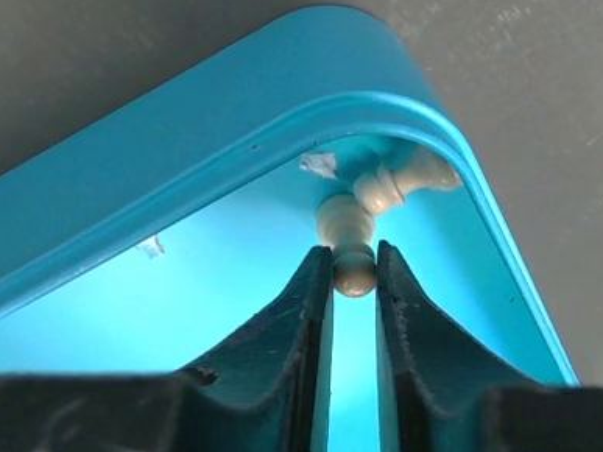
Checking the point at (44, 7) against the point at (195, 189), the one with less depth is the point at (195, 189).
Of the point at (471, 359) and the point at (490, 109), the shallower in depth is the point at (471, 359).
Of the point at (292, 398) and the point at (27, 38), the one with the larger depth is the point at (27, 38).
